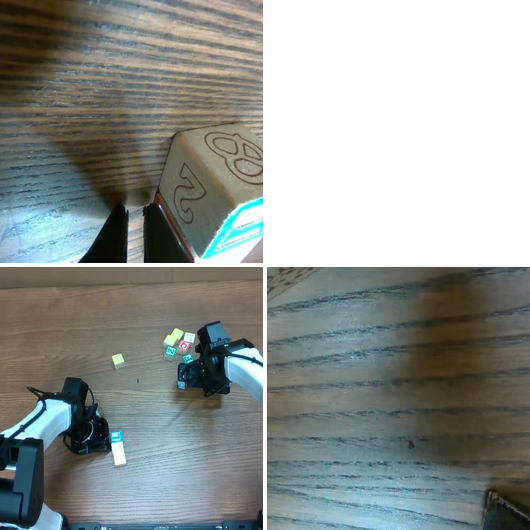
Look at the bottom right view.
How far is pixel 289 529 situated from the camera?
4.49 inches

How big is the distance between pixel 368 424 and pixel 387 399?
1.0cm

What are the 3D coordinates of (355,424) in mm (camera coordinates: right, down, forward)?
(-14, 8, 101)

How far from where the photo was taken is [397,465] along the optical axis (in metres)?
0.104

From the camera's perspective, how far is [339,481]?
0.107 m

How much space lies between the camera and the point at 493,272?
8.7 cm

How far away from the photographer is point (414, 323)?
0.091 meters

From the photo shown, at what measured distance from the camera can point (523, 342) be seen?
92mm

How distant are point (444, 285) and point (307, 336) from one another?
0.040 metres

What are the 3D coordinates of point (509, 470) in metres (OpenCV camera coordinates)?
(0.031, 0.020, 0.103)

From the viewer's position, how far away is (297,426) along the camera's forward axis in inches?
4.00

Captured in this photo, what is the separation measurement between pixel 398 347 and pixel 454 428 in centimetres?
2.9

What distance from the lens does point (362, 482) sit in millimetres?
107

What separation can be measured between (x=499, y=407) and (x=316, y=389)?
0.052 metres

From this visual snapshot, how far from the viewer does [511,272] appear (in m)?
0.087

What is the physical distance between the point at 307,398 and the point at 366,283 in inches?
1.50

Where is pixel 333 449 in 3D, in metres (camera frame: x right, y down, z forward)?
(-0.021, 0.017, 0.104)
